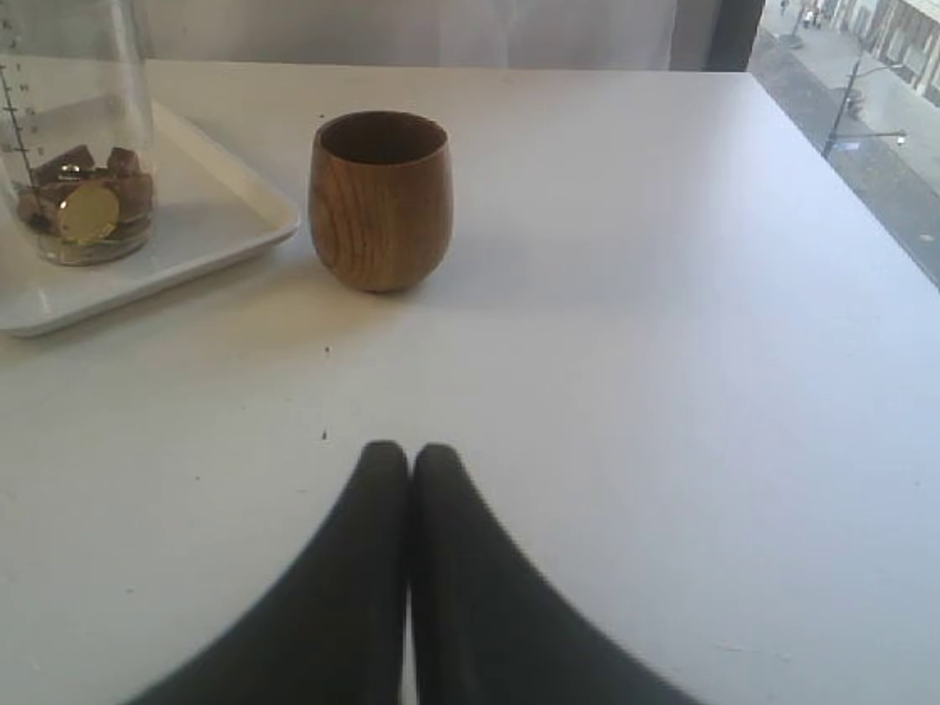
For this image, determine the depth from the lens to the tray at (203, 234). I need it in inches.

Maybe 20.4 inches.

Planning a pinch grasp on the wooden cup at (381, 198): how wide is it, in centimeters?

Best guess: 7.9 centimeters.

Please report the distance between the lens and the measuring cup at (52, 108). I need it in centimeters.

Approximately 43.5 centimeters.

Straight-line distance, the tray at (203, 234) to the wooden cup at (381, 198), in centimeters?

14.7 centimeters

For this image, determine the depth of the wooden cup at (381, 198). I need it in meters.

Depth: 0.424 meters.

